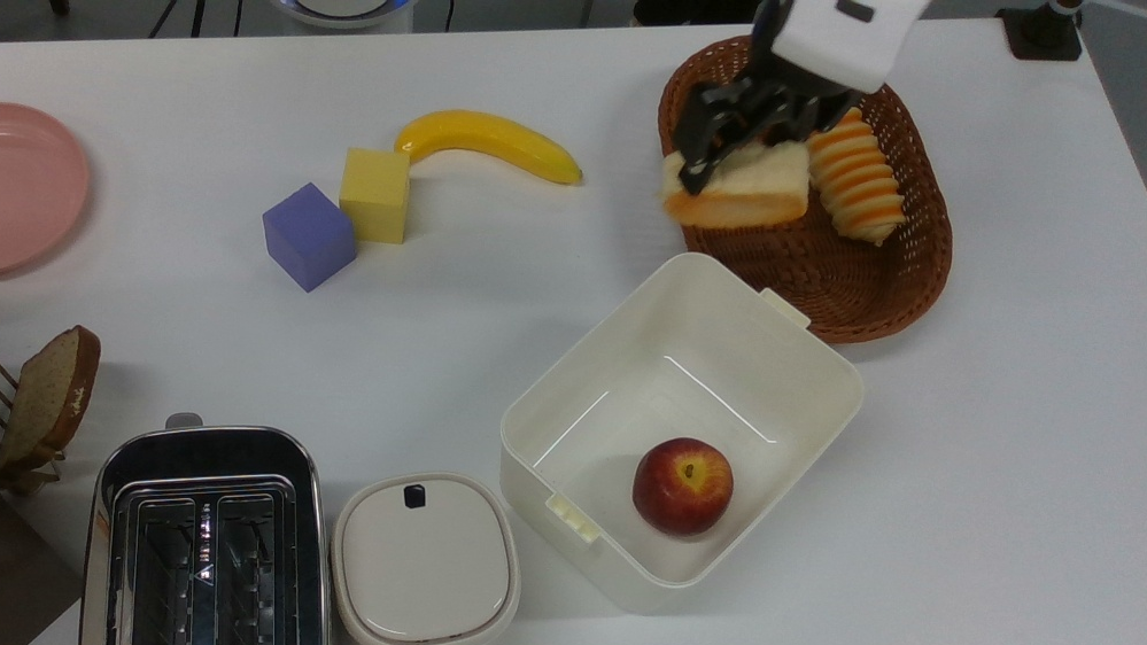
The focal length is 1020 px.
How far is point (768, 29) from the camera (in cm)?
63.6
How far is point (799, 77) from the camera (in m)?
0.636
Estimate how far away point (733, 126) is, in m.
0.700
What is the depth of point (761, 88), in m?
0.660
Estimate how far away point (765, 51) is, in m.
0.642
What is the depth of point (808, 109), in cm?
68.9
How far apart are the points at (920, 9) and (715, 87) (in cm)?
13.3
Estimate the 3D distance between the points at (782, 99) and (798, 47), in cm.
11.3
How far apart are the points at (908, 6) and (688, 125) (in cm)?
15.9
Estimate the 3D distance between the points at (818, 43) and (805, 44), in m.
0.006
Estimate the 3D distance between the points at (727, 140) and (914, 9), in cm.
15.7
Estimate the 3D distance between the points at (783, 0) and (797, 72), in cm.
4.4
